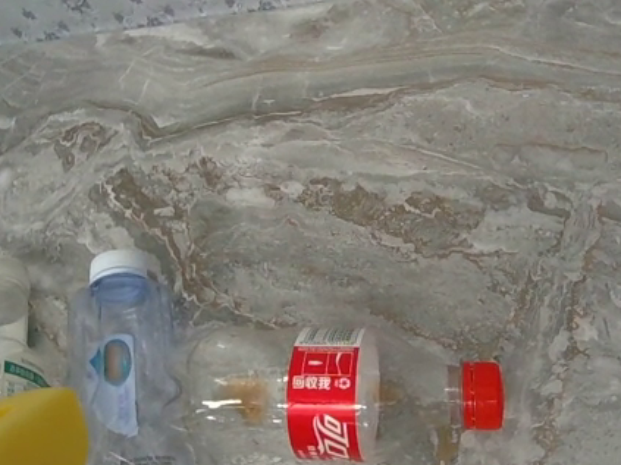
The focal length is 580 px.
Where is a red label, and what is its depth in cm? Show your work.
Pixel: (323, 370)
Endpoints: (321, 345), (325, 459)
Span in pixels = √((325 − 321)² + (459 − 345)²) = 114 px
Physical span ≈ 5.0 cm
Distance = focal length × physical span / span in pixels = 580 × 5.0 / 114 = 25.4 cm
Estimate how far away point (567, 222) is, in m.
0.34
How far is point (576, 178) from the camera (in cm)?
35.0
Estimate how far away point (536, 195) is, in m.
0.35
